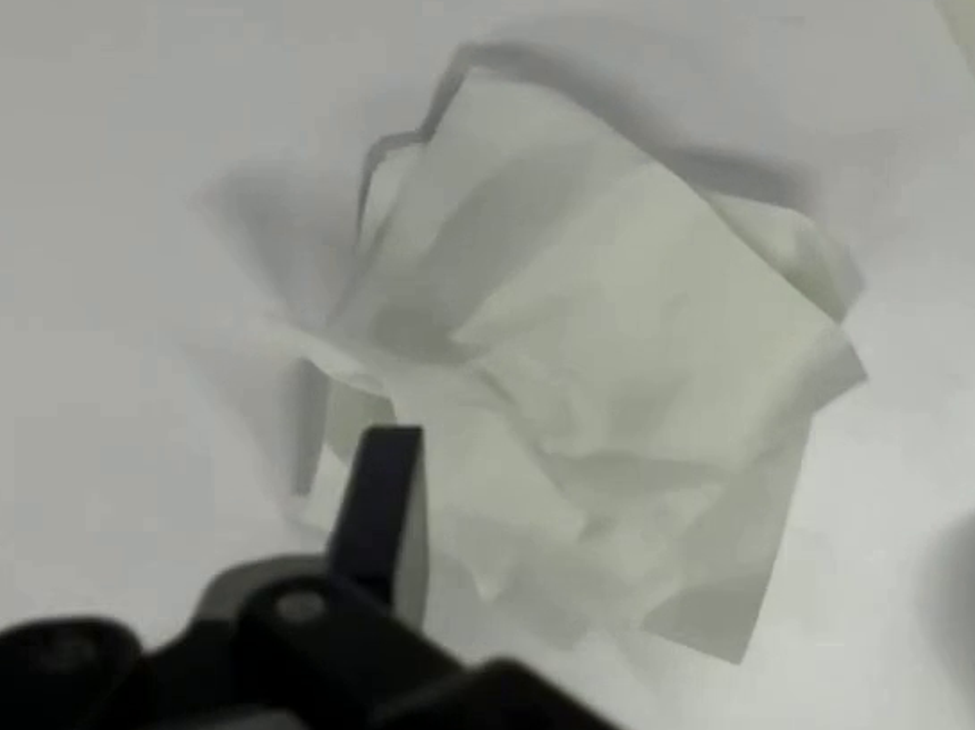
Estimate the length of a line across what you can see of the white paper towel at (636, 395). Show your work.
Real size ≈ 12.6 cm
Endpoints: (357, 275), (797, 465)
Apparent size = √((797 − 357)² + (465 − 275)²) = 479 px
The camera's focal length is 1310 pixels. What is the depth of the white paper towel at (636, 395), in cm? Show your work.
Distance = focal length × real size ÷ apparent size = 1310 × 12.6 ÷ 479 = 34.5 cm
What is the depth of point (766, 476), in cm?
34.7
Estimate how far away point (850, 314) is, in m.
0.335
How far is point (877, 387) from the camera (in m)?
0.343
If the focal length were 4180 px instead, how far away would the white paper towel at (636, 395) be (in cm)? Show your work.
Distance = focal length × real size ÷ apparent size = 4180 × 12.6 ÷ 479 = 110.0 cm
